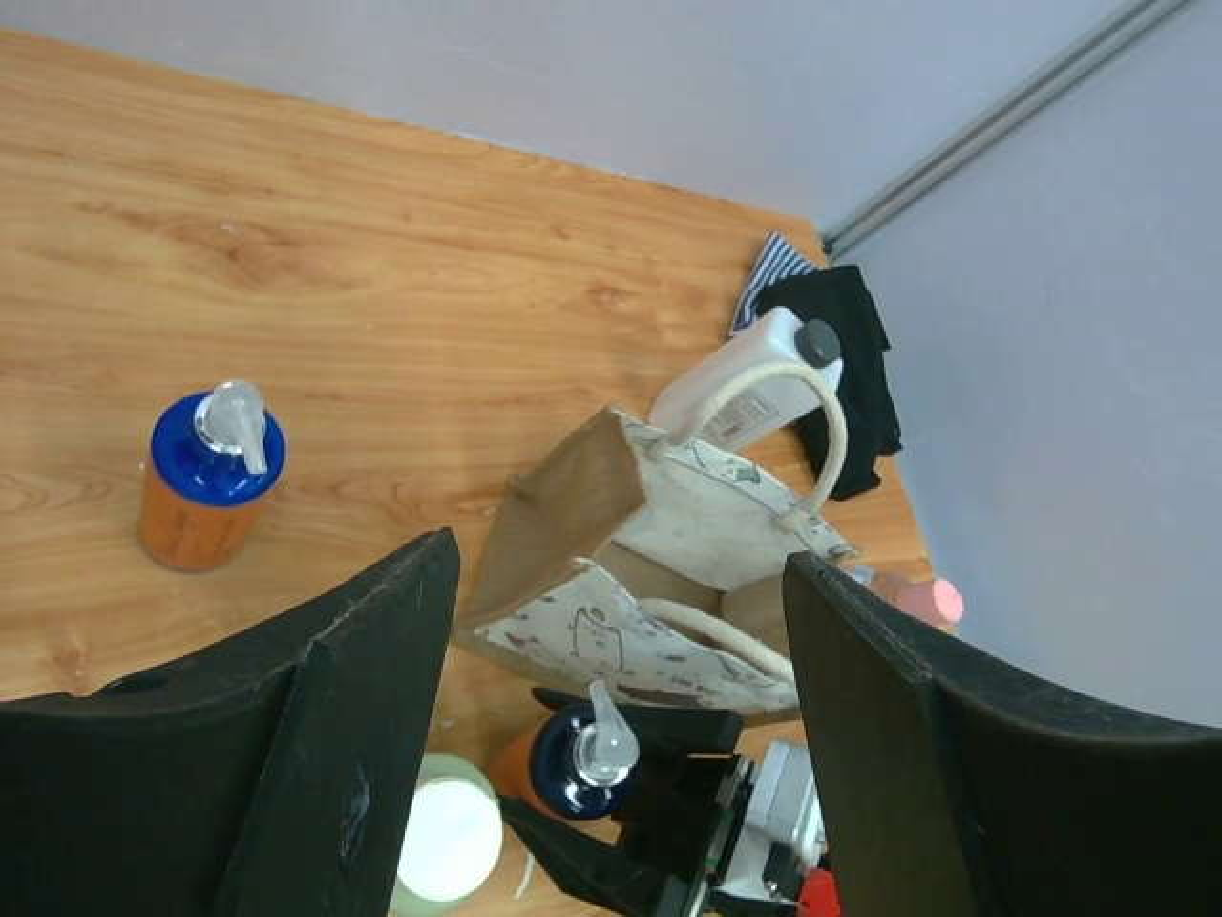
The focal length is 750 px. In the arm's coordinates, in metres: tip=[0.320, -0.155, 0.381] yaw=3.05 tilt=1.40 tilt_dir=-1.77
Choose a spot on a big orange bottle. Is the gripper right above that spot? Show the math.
Big orange bottle: at (218, 449)
Going straight down, the gripper lands at: (280, 750)
Offset right in the image ~ -0.075 m
Offset up in the image ~ 0.097 m
Image right, in the arm's axes = (cos(yaw), sin(yaw)) = (cos(3.05), sin(3.05)) = (-0.996, 0.091)
Image up, in the arm's axes = (-sin(yaw), cos(yaw)) = (-0.091, -0.996)
Move = offset right * image right + offset up * image up = -0.075 * (-0.996, 0.091) + 0.097 * (-0.091, -0.996) = (0.066, -0.103) m
Goal = tip + move = (0.320, -0.155) + (0.066, -0.103) = (0.386, -0.258) m
Length of the move = sqrt(0.066**2 + (-0.103)**2) = 0.122 m
Lined up (within 0.02 m)? 0.122 >= 0.02, so no
